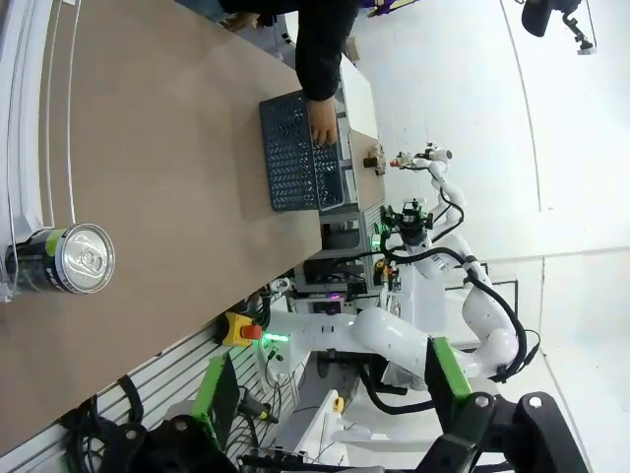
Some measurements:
<question>Find the depth of the spot at 282,347. No need to be exact.</question>
<answer>Roughly 100 centimetres</answer>
<question>Find the depth of the spot at 401,280. No need to be exact.</question>
<answer>Roughly 289 centimetres</answer>
<question>Find the depth of the spot at 79,310. No need to be exact.</question>
<answer>Roughly 36 centimetres</answer>
<question>Find the depth of the spot at 411,234. No need to be exact.</question>
<answer>Roughly 106 centimetres</answer>
<question>Find the depth of the spot at 20,338. No need to be exact.</question>
<answer>Roughly 27 centimetres</answer>
